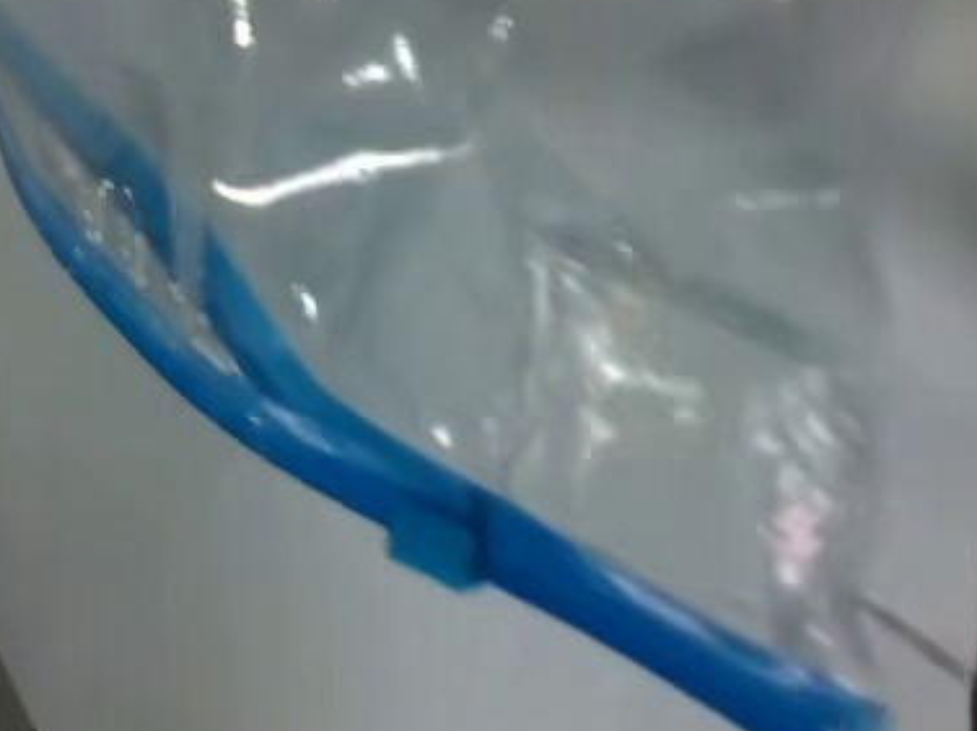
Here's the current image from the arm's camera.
Relative to the end effector, the bag at (550, 107) falls on the right.
Distance from the fingertips to the small blue slider at (439, 545): four centimetres.
The estimated depth of the bag at (550, 107) from the camera is twenty-three centimetres.
